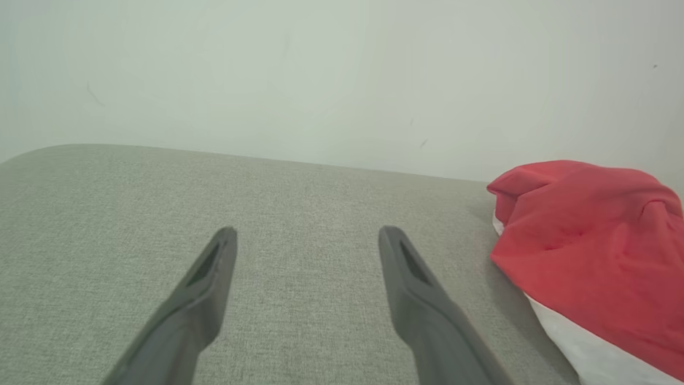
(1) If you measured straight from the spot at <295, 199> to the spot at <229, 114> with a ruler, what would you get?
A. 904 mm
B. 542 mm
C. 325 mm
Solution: C.
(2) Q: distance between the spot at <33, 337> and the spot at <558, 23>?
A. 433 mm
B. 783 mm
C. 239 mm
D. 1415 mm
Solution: B.
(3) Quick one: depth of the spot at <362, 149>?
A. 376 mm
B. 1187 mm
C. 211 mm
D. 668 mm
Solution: D.
